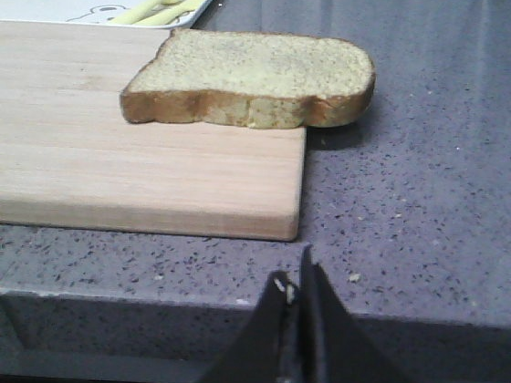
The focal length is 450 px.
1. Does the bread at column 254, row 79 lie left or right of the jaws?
left
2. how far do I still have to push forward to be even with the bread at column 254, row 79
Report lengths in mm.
175 millimeters
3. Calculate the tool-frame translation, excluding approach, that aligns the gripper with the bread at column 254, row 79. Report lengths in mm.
left 25 millimeters, up 33 millimeters
